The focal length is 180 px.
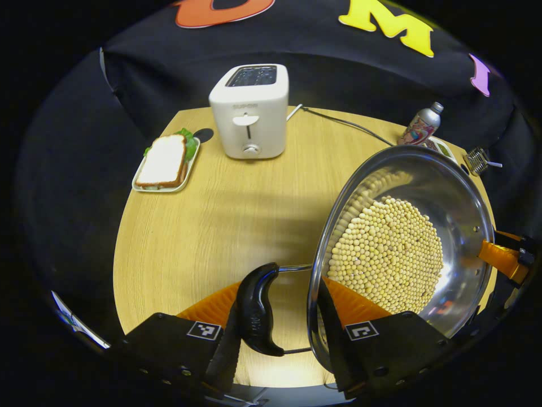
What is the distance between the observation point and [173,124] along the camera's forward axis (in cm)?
39.4

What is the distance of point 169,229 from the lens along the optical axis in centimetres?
28.4

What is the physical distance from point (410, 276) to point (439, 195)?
0.117m

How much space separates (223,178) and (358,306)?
0.989ft

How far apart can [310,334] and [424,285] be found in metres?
0.164

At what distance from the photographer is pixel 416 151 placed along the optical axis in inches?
4.69

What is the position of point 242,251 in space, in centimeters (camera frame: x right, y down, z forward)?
(-4.5, 8.5, 27.0)

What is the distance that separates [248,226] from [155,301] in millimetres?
243

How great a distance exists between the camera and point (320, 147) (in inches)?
13.72

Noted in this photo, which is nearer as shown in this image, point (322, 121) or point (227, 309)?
point (227, 309)

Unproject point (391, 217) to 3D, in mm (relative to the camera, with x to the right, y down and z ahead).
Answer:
(132, 18, 167)

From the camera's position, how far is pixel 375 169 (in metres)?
0.124

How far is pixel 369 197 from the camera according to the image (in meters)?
0.161

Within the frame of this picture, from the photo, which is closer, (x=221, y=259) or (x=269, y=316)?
(x=269, y=316)

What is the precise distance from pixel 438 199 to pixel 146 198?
48.6cm

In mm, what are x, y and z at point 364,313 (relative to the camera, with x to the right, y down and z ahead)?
(50, 70, 73)

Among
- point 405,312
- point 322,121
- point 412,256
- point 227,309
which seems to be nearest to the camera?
point 405,312

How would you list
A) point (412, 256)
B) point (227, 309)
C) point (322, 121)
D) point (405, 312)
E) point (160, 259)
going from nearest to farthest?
point (405, 312), point (227, 309), point (412, 256), point (160, 259), point (322, 121)

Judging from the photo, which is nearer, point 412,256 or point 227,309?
point 227,309

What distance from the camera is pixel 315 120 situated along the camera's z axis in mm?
380

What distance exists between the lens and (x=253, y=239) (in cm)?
27.6

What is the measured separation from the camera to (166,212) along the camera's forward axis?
296mm

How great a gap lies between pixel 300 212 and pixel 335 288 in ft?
0.625
